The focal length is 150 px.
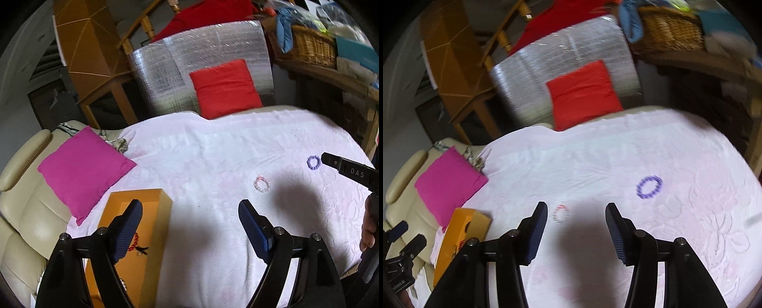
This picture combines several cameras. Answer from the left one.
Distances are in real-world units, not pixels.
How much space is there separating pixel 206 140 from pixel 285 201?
39.2cm

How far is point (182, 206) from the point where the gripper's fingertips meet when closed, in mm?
265

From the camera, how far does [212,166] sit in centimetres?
45.8

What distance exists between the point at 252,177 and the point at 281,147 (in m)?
0.166

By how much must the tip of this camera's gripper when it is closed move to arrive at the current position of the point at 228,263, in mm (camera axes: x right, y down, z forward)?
(77, 166, 103)

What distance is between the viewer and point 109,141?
2.444 ft

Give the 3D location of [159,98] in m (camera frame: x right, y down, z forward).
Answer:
(-0.235, -0.516, 1.058)

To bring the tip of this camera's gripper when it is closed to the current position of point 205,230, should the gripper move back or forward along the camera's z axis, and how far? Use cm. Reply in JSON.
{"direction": "forward", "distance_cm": 17.8}

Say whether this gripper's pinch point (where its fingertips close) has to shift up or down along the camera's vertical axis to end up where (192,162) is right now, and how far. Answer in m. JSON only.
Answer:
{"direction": "up", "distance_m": 0.036}

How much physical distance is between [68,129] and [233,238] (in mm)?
1136

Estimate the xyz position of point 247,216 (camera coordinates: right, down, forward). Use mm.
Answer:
(42, 39, 95)

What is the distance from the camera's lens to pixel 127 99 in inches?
34.95

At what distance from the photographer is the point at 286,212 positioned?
0.849 feet

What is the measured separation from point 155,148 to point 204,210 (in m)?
0.442

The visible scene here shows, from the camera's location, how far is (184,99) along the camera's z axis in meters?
1.053

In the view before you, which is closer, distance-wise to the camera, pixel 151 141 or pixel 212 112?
pixel 151 141

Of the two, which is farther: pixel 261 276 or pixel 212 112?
pixel 212 112

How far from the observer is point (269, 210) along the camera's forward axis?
283 millimetres

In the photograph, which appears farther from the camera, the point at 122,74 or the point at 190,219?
the point at 122,74

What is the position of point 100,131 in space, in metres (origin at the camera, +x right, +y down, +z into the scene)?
(-0.572, -0.199, 0.793)

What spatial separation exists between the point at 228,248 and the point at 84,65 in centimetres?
129.4

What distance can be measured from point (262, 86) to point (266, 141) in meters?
0.715

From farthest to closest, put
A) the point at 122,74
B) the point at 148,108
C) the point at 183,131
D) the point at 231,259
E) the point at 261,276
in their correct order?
1. the point at 148,108
2. the point at 122,74
3. the point at 183,131
4. the point at 231,259
5. the point at 261,276

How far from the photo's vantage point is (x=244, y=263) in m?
0.220

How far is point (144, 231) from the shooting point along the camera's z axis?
0.340 meters

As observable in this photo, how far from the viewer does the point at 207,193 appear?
0.386 metres

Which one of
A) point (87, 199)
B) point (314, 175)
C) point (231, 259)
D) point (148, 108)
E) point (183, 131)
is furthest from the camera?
point (148, 108)
